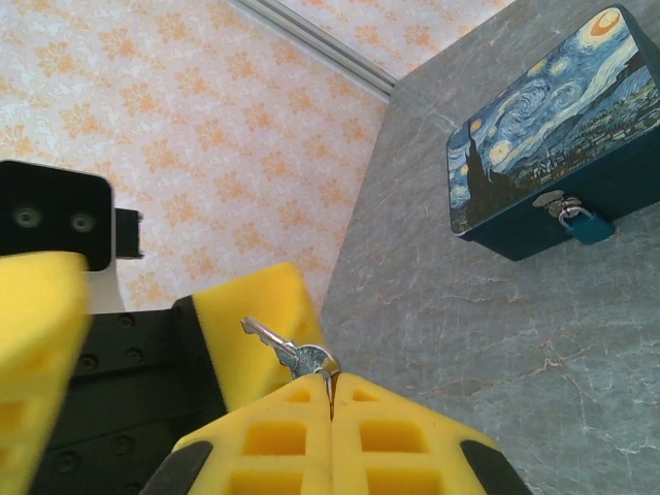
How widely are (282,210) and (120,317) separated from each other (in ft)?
1.983

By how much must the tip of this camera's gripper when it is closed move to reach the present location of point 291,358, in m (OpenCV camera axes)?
(-0.013, -0.001, 0.029)

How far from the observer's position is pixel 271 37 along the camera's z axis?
755 millimetres

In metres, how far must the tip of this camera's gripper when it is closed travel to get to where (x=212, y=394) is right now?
0.074

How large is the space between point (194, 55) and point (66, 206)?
0.637 meters

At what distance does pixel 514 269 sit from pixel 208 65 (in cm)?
61.1

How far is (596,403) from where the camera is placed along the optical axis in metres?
0.275

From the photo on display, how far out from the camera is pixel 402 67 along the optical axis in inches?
31.04

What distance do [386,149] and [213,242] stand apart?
34.6 centimetres

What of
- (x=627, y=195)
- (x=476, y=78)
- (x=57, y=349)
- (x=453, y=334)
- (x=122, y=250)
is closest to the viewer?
(x=57, y=349)

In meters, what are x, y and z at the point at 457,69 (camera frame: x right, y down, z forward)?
(0.187, -0.265, 0.608)

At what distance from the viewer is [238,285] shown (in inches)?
5.54

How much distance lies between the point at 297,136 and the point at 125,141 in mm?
297

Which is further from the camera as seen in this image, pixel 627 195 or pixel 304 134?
pixel 304 134

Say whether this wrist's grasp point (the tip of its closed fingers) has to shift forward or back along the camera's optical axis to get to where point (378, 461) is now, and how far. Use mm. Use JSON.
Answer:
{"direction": "back", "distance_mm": 34}

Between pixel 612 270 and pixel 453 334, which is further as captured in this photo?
pixel 453 334

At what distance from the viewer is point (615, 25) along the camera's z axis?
0.284 m

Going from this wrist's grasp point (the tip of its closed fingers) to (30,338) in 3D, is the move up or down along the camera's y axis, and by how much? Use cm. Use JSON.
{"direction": "up", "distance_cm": 1.9}

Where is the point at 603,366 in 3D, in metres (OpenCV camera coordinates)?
(0.189, 0.086, 0.279)

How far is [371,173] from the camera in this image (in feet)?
2.418

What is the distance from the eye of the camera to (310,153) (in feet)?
2.563

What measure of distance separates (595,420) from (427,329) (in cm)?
19.7

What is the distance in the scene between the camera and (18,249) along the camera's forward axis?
14.3cm

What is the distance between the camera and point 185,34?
691 millimetres

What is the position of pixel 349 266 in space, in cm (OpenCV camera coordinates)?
(2.5, 3.8, 68.0)

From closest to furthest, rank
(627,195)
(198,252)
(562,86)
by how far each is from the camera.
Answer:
(627,195), (562,86), (198,252)

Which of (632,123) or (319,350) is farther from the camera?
(632,123)
